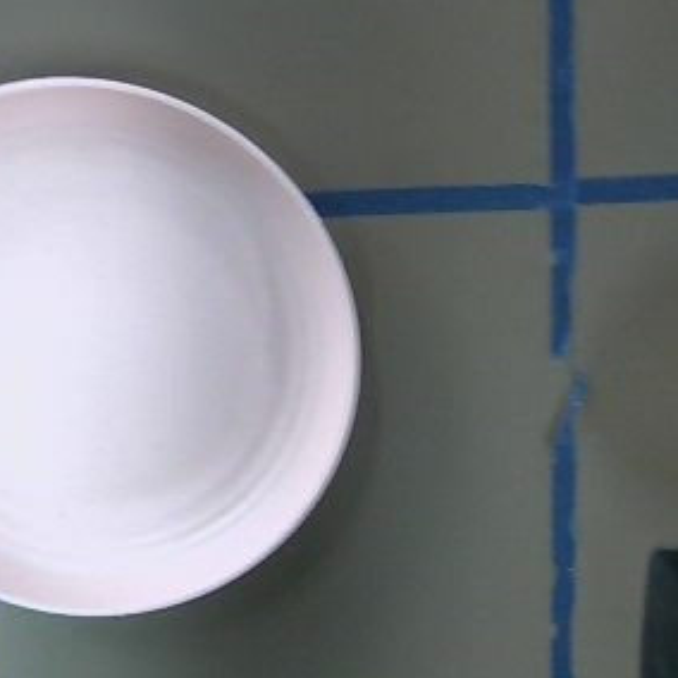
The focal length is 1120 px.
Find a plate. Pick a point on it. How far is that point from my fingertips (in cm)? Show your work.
Where the fingertips would meet: pixel (305, 584), depth ≈ 15.9 cm
Plate: pixel (87, 323), depth ≈ 42.1 cm
Forward = object depth - fingertip depth = 42.1 - 15.9 = 26.2 cm
Right of the fingertips ≈ -6.3 cm
Down from the fingertips ≈ -3.5 cm
Straight-line distance = √(forward² + right² + down²) = √(26.2² + (-6.3)² + (-3.5)²) = 27.2 cm
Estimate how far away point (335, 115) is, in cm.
41.2
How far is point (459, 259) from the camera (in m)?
0.422
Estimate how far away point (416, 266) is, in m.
0.422
